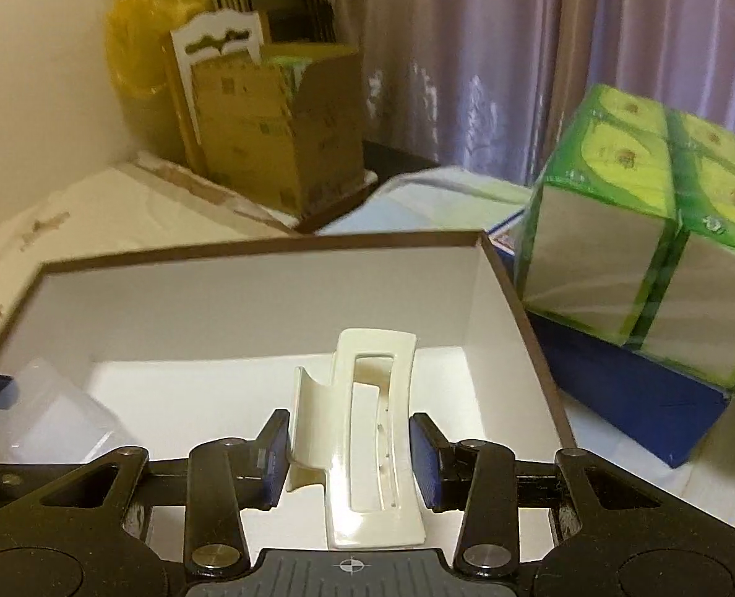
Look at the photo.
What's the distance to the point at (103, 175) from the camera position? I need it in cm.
134.6 cm.
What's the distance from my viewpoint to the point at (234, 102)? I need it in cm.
106.0 cm.
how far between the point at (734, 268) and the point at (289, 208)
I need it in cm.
106.7 cm.
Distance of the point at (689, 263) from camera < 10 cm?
No.
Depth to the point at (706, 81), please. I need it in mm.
847 mm.
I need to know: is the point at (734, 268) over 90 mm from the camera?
Yes.
